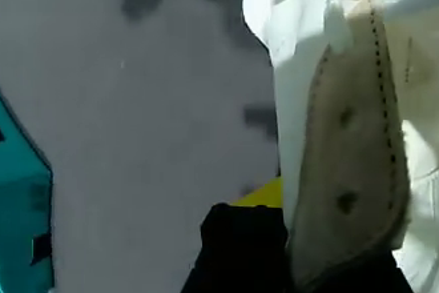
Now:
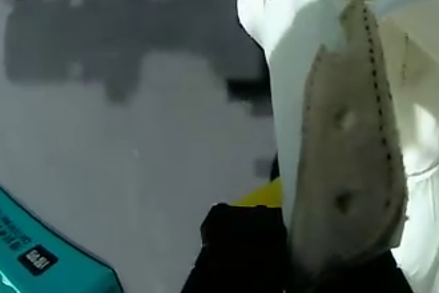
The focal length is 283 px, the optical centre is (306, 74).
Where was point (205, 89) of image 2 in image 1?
[212, 34]
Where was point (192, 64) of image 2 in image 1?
[210, 10]
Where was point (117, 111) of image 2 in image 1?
[125, 26]
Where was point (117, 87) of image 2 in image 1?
[134, 4]
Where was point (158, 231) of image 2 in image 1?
[111, 148]
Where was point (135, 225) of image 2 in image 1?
[91, 136]
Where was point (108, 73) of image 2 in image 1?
out of view
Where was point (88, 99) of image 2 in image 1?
[104, 6]
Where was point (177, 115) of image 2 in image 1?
[178, 47]
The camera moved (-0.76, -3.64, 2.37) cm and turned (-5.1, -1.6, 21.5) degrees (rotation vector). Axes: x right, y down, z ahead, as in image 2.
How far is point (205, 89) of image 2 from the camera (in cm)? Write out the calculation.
Same point in image 1: (212, 34)
Lens distortion: too large to triangulate
Depth ≈ 21.7 cm
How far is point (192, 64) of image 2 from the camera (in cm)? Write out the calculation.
Same point in image 1: (210, 10)
Lens distortion: too large to triangulate
Depth ≈ 21.6 cm
